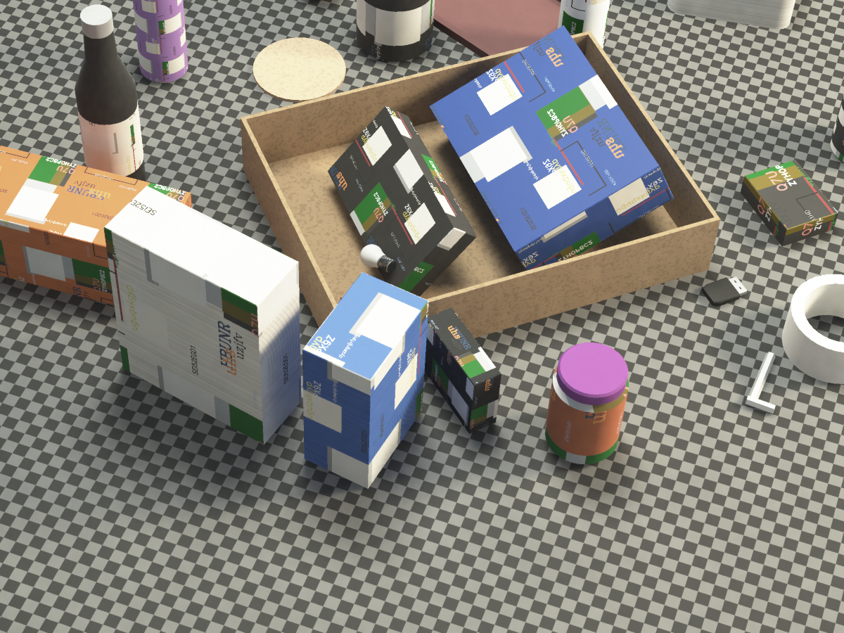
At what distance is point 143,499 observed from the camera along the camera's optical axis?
1.67 m

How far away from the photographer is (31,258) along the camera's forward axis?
1.80 metres

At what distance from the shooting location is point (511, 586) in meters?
1.62

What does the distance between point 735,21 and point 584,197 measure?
44.3cm

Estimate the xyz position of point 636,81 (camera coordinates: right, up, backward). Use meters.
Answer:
(0.241, 0.264, -2.056)

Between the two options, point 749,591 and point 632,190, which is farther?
point 632,190

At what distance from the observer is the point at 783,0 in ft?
6.86

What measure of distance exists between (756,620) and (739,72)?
71.7 centimetres

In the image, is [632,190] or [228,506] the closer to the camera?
[228,506]

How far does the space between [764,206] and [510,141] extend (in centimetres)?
27.7

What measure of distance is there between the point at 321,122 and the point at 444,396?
1.171 ft

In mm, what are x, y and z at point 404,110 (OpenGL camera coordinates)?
(-19, 222, -1966)

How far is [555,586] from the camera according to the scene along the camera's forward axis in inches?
63.89

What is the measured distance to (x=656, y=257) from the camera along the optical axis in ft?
5.98

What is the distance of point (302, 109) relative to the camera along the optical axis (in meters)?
1.91

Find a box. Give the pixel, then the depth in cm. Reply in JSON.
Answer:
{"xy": [551, 152], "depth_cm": 184.5}

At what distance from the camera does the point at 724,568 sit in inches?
64.63

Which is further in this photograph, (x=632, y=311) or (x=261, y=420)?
(x=632, y=311)
